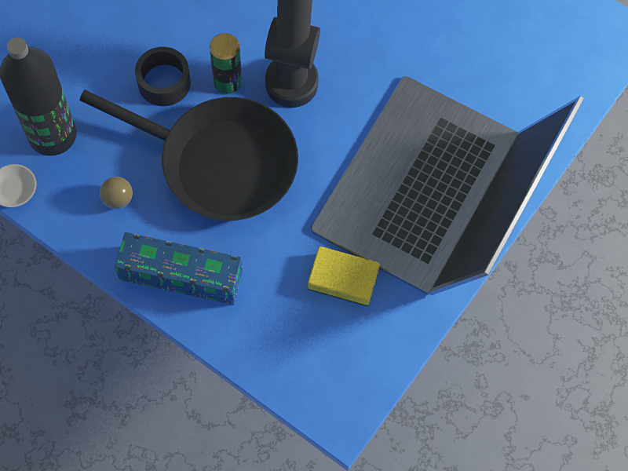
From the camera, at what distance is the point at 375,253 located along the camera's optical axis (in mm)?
2072

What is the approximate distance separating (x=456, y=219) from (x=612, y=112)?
3.260ft

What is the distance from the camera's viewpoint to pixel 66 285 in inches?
107.32

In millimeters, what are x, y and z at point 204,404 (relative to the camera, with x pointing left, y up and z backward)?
(242, -374, -2634)

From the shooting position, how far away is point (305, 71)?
2122 mm

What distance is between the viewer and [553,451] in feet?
8.59

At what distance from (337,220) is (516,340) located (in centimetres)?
78.9

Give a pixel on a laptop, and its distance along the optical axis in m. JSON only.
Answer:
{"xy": [437, 188], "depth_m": 2.119}

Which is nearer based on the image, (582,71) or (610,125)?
(582,71)

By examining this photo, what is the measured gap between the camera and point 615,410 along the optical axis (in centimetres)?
265.4

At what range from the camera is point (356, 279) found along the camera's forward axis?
79.86 inches

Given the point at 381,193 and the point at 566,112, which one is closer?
the point at 566,112

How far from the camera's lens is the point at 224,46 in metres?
2.07

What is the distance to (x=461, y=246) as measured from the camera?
203.5 cm

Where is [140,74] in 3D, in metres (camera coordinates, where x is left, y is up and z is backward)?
(0.311, 0.289, -2.146)

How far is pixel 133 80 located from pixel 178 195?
0.879ft

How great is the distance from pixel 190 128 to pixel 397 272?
17.88 inches

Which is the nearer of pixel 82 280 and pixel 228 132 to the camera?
pixel 228 132
